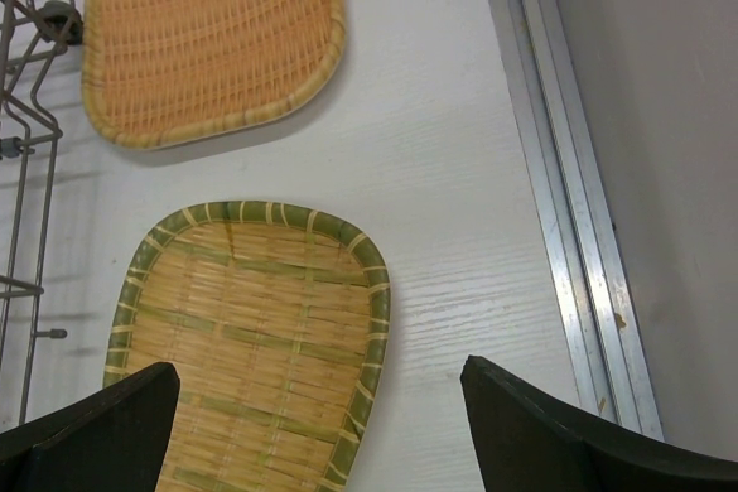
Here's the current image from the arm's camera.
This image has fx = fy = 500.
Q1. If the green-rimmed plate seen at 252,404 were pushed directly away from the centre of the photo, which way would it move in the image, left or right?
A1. Left

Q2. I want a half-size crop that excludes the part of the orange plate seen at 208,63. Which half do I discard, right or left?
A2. Left

